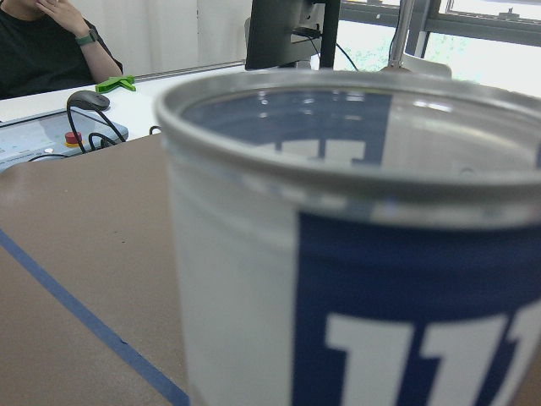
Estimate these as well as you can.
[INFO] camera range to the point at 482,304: 12.8 cm
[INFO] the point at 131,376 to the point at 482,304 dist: 21.9 cm
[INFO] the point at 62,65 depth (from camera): 135.4 cm
